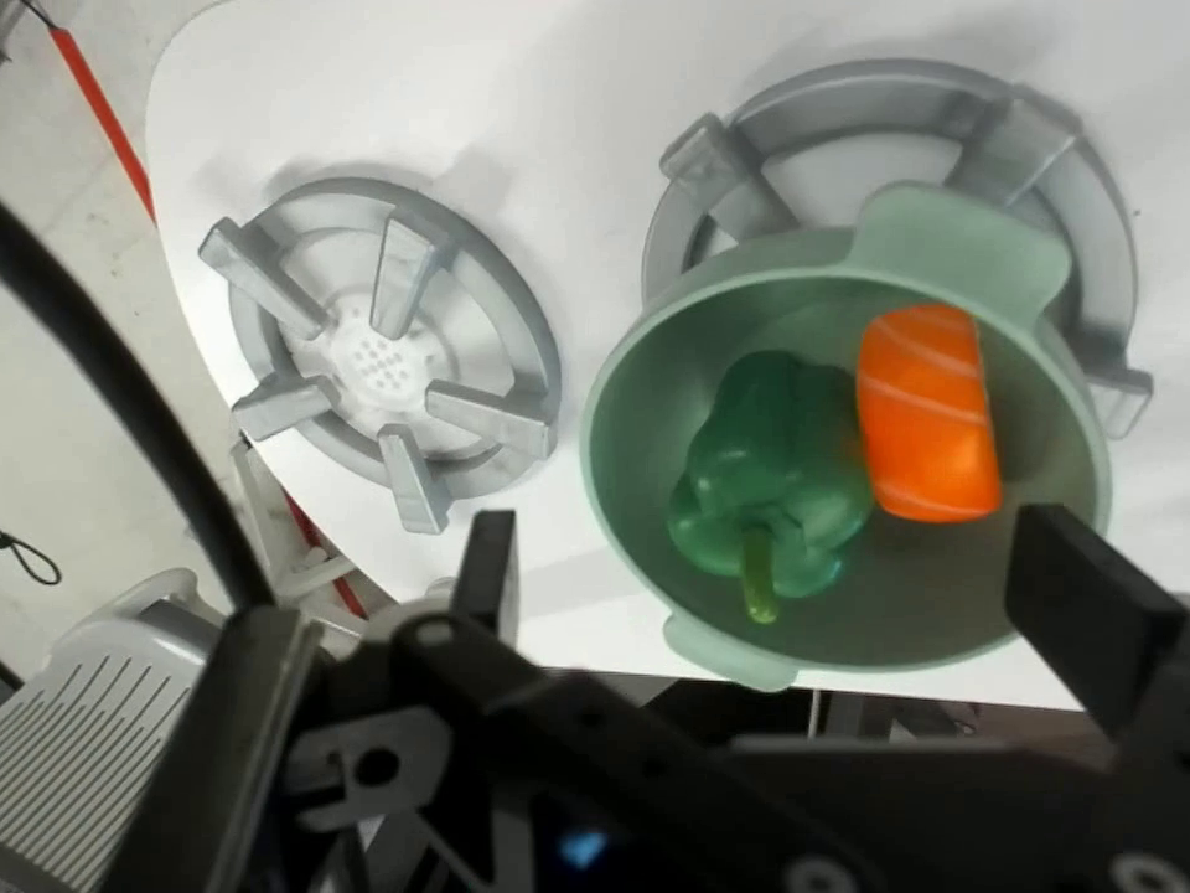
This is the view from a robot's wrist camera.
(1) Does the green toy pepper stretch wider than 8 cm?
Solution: no
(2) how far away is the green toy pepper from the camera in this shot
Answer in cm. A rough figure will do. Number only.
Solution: 21
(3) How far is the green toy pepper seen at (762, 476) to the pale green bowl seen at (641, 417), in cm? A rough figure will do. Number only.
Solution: 5
